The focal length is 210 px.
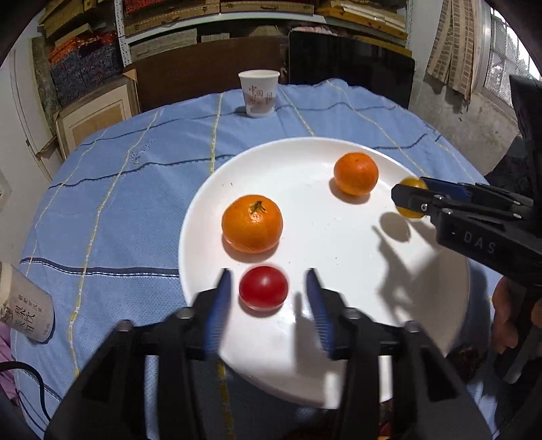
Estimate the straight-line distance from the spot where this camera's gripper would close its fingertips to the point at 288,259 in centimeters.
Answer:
3.8

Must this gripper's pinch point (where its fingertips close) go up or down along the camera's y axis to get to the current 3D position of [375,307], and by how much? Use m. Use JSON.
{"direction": "down", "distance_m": 0.031}

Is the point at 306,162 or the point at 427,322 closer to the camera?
the point at 427,322

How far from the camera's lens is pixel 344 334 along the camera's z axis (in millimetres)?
65

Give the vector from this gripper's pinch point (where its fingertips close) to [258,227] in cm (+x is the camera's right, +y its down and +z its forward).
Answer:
(-0.6, -3.2, 1.1)

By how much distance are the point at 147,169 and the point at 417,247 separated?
1.139 feet

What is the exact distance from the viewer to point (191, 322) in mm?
68

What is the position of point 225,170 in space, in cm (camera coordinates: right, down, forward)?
(-4.0, -5.0, 18.9)

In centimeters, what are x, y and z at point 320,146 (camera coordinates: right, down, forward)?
(6.2, -9.0, 22.7)

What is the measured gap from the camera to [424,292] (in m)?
0.138

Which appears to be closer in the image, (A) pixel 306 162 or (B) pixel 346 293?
(B) pixel 346 293

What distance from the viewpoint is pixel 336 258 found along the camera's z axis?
165mm

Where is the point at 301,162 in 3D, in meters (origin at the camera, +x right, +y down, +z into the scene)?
(0.038, -0.068, 0.227)

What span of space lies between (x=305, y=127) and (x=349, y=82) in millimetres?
1091

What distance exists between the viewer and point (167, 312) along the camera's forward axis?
0.461 ft

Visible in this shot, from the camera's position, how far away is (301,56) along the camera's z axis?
0.869 m

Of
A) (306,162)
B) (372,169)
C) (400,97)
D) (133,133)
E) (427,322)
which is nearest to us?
(427,322)

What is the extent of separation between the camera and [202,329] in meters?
0.066

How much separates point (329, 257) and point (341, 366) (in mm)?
88

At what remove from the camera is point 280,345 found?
0.391 ft

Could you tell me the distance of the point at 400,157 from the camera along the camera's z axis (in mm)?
279

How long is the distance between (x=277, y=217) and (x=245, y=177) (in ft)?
0.238

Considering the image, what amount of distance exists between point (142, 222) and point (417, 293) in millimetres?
280

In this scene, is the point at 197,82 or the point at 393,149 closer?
the point at 393,149

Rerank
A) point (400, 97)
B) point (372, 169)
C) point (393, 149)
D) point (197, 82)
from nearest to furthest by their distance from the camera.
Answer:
point (372, 169)
point (393, 149)
point (197, 82)
point (400, 97)

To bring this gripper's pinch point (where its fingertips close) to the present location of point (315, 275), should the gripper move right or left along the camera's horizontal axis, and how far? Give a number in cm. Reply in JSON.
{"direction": "right", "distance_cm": 2.6}

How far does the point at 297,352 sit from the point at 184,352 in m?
0.091
